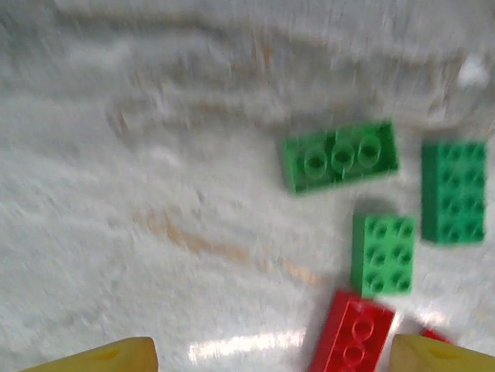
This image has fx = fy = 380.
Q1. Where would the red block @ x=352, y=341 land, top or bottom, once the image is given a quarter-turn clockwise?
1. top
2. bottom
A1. 2.

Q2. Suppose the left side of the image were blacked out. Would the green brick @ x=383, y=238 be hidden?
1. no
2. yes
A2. 1.

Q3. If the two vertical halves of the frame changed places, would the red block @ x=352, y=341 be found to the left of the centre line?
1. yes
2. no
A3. 1.

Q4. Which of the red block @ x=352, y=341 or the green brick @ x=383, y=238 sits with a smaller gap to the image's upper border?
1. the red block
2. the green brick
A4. 2.

